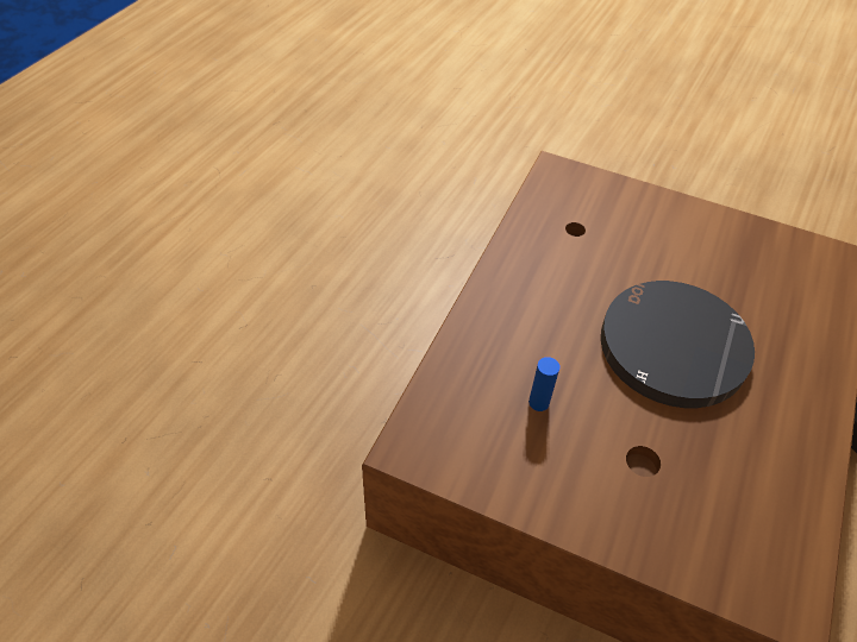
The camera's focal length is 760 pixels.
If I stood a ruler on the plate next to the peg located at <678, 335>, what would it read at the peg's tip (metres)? 0.006 m
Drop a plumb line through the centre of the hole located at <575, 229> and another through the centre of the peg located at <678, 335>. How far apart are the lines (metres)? 0.068 m
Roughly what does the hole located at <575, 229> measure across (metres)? 0.009 m
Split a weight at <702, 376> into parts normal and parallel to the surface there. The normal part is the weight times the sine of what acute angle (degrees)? 90°
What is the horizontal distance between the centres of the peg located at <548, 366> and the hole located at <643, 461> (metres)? 0.040 m
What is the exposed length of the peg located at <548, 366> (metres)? 0.022 m
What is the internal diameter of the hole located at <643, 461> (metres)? 0.012 m
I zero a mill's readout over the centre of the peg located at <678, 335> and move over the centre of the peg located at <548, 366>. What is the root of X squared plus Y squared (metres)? 0.059 m
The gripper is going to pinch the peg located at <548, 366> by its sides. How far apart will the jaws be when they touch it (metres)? 0.007 m
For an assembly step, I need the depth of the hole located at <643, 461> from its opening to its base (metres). 0.006 m
